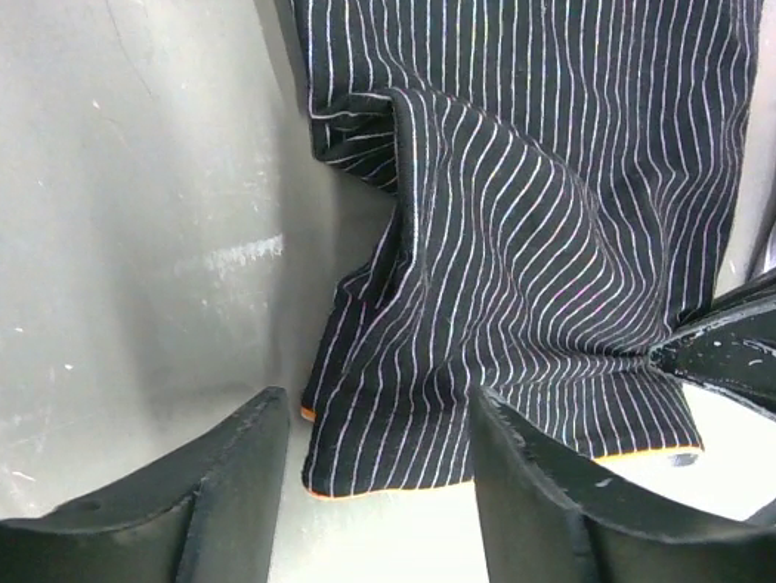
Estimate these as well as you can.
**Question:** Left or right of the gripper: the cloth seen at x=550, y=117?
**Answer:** Hmm, right.

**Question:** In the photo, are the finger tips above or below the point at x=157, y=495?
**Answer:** The finger tips appear above the point at x=157, y=495 in the photo.

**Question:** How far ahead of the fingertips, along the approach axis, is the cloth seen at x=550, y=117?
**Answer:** Approximately 8.1 centimetres.

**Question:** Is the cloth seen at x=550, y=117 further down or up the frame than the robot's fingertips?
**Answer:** In the frame, the cloth seen at x=550, y=117 appears further up.

